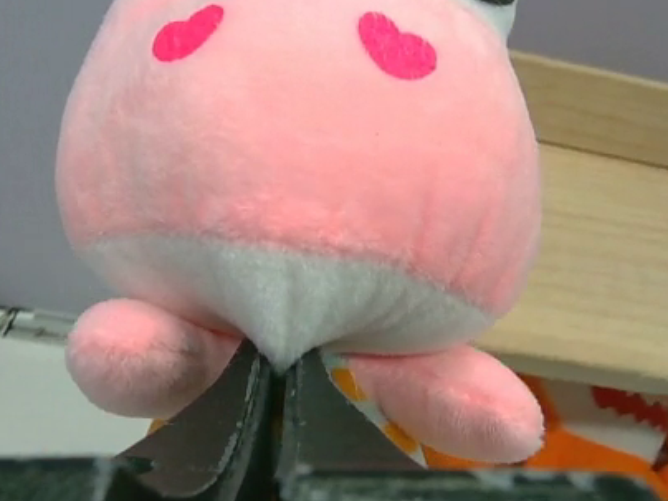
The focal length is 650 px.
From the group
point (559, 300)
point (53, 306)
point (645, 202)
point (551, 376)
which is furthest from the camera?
point (53, 306)

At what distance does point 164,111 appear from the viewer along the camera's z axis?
4.43 inches

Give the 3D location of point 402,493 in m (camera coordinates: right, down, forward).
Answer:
(0.003, 0.012, 0.032)

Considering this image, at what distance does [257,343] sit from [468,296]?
41mm

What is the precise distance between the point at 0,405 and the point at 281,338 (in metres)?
0.672

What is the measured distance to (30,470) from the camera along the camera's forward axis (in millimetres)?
32

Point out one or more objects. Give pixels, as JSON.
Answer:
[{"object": "striped outfit", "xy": [353, 387]}]

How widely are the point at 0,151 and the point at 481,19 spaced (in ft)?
1.909

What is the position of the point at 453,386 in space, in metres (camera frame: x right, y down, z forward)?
(0.025, 0.028, 0.135)

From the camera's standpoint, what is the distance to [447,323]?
129mm

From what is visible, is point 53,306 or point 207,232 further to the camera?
point 53,306

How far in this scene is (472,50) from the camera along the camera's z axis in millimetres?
126

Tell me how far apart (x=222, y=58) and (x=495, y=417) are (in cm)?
8.6

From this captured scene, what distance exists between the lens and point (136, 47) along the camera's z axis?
0.121 m

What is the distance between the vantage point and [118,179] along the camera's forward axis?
11.8 centimetres

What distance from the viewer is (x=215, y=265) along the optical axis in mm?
113

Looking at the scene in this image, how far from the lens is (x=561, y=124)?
433 millimetres

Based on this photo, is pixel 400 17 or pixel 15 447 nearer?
pixel 400 17
